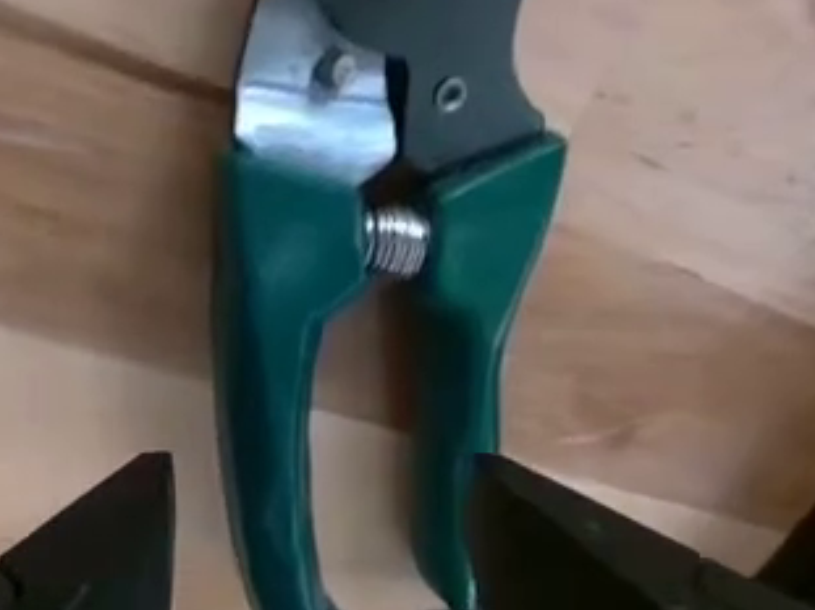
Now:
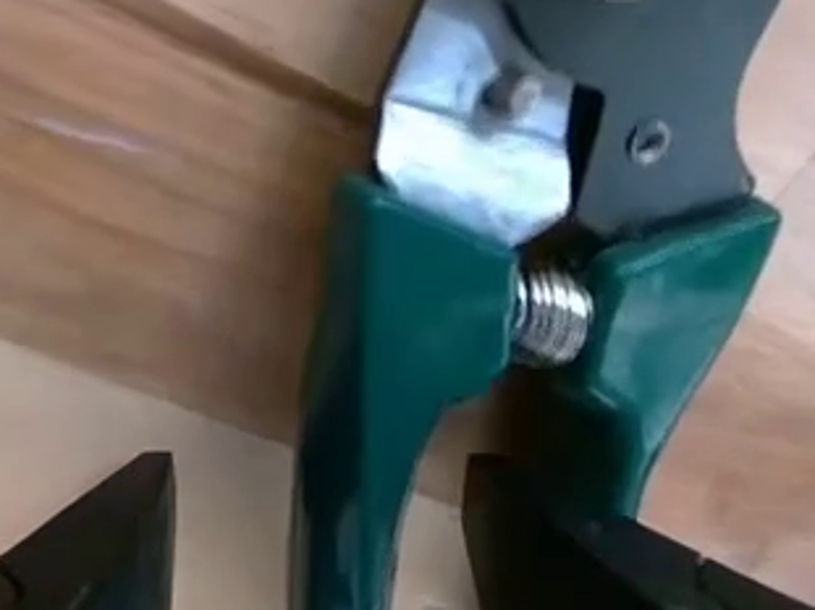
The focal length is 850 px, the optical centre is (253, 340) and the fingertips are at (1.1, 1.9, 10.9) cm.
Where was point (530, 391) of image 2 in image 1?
[390, 301]
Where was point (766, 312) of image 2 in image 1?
[580, 222]
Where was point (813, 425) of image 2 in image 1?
[641, 315]
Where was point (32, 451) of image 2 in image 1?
[3, 413]
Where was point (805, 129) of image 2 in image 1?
[584, 73]
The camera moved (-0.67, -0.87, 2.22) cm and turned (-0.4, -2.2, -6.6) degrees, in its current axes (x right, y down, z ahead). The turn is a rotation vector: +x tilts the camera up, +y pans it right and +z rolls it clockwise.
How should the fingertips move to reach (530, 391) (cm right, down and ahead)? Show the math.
Match in image 1: (390, 301)
Lens distortion: small
Without the rotation = (390, 301) rotated by (0.4, 2.2, 6.6) degrees = (428, 313)
Shift in x = 428 - 530 = -102 px
Pixels from centre = 428 - 253 = 175 px
Depth = (focal length · move right - pixels from centre · move ahead) / shift = (850 · (-0.67) - 175 · 2.22) / (-102) = (-569.5 - 388.5) / (-102) = -958 / (-102) = 9.4 cm
Right of the camera = (x - centre x) · depth / focal length = (530 - 253) · 9.4 / 850 = 3.1 cm
Down from the camera = (y - centre y) · depth / focal length = (391 - 340) · 9.4 / 850 = 0.6 cm
From the fingertips = (right, down, depth) - fingertips = (3.1, 0.6, 9.4) - (1.1, 1.9, 10.9) = (2.0, -1.3, -1.5) cm
Between the fingers? maybe
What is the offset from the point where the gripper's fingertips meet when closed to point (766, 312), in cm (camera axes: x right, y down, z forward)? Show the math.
Match in image 1: (580, 222)
Lens distortion: small
Without the rotation = (580, 222) rotated by (0.4, 2.2, 6.6) degrees = (630, 255)
Shift in x = 630 - 766 = -136 px
Pixels from centre = 630 - 253 = 377 px
Depth = (focal length · move right - pixels from centre · move ahead) / shift = (850 · (-0.67) - 377 · 2.22) / (-136) = (-569.5 - 836.94) / (-136) = -1406.44 / (-136) = 10.3 cm
Right of the camera = (x - centre x) · depth / focal length = (766 - 253) · 10.3 / 850 = 6.2 cm
Down from the camera = (y - centre y) · depth / focal length = (312 - 340) · 10.3 / 850 = -0.3 cm
From the fingertips = (right, down, depth) - fingertips = (6.2, -0.3, 10.3) - (1.1, 1.9, 10.9) = (5.1, -2.2, -0.6) cm
Between the fingers? no
